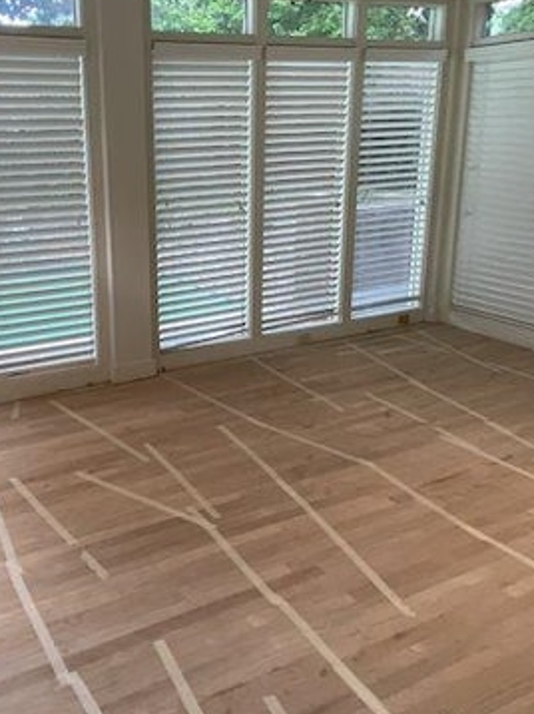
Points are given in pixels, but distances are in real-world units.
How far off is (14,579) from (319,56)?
12.4 ft

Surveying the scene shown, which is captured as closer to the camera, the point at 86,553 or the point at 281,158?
the point at 86,553

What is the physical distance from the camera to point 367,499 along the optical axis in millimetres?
3190

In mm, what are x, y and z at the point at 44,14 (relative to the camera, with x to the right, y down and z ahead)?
(-1266, -1943, 3586)

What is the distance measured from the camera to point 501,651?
2.40 m

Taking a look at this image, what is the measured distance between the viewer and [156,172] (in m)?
4.17

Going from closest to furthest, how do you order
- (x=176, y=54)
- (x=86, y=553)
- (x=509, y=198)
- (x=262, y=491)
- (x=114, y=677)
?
(x=114, y=677) → (x=86, y=553) → (x=262, y=491) → (x=176, y=54) → (x=509, y=198)

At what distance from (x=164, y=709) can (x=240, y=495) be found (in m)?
1.19

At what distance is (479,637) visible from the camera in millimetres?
2446

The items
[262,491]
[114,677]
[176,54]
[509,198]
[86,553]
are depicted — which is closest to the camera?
[114,677]

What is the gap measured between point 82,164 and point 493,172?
3052mm

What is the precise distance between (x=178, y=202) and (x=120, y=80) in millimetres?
833

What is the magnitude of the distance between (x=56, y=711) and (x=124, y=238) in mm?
2779

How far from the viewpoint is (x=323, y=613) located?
249cm

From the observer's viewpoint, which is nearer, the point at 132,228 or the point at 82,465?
the point at 82,465

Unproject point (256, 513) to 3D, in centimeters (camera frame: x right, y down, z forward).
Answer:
(-7, 66, 304)

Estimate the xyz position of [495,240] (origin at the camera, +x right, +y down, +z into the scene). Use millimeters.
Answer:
(1636, -892, 5326)

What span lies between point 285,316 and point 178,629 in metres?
2.98

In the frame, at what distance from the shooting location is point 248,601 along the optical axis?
99.1 inches

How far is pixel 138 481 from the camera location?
3.23 meters

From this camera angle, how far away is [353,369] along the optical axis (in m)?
4.72

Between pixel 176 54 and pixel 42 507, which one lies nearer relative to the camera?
pixel 42 507

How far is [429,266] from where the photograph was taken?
5.70 meters
